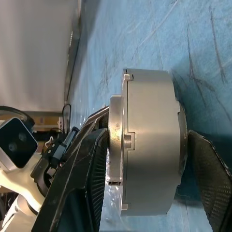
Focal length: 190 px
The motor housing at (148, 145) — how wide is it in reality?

In reality, the motor housing at (148, 145) is 39 millimetres wide.

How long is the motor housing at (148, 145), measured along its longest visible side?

The longest visible dimension of the motor housing at (148, 145) is 85 millimetres.

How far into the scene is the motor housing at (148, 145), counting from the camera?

The distance between the lens and the motor housing at (148, 145) is 88 millimetres.

